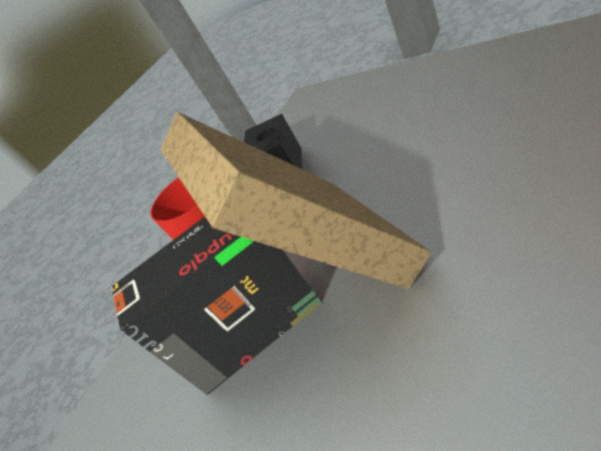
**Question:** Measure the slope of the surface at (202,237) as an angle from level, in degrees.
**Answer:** 0

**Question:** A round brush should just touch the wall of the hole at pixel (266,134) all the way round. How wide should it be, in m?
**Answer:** 0.023

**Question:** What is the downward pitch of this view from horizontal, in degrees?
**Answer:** 36

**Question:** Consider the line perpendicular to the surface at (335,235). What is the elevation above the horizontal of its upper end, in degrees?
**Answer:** 0

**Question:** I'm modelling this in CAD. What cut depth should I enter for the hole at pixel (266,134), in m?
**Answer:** 0.007

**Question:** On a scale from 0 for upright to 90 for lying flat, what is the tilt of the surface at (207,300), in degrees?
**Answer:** 0

